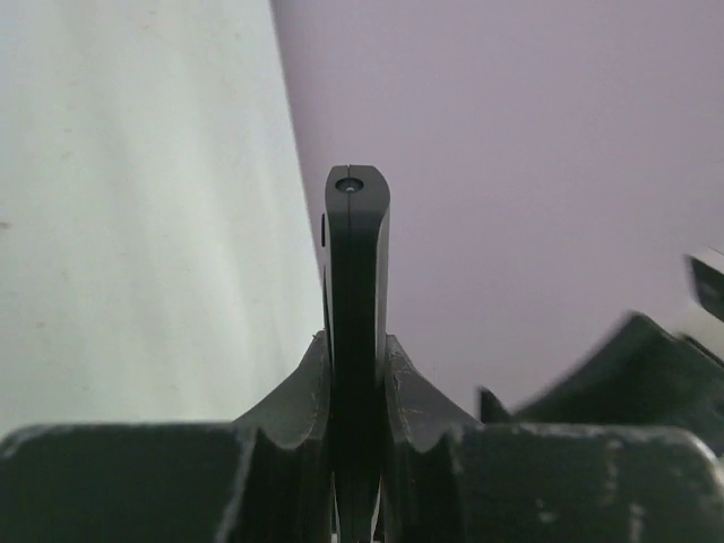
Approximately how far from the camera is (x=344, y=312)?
0.308 ft

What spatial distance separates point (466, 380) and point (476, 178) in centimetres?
35.3

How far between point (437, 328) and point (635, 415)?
20.92 inches

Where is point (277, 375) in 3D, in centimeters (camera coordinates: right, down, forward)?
(-9.7, 11.0, 48.6)

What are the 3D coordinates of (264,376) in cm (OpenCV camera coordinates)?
(-10.3, 10.2, 44.7)

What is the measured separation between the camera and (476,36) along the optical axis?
2.291 feet

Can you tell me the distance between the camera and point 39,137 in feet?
0.71

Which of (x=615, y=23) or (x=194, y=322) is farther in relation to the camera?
(x=615, y=23)

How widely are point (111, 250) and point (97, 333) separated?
5.0 cm

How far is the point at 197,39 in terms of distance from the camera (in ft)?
1.32

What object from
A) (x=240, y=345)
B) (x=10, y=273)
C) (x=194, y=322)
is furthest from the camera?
(x=240, y=345)

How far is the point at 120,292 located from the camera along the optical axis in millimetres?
256

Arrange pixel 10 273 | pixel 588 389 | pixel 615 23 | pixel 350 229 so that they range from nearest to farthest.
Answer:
pixel 350 229, pixel 10 273, pixel 588 389, pixel 615 23

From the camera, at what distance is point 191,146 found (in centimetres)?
36.8

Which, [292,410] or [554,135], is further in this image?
[554,135]

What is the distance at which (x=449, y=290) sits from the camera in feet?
2.51

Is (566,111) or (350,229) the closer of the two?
(350,229)

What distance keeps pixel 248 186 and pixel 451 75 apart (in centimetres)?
42.2

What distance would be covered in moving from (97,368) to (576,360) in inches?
28.65

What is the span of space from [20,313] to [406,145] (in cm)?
63.5

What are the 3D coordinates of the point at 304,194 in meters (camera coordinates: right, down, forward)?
(-0.097, -0.128, 0.700)

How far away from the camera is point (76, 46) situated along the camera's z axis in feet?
0.82

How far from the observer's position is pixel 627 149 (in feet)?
2.25
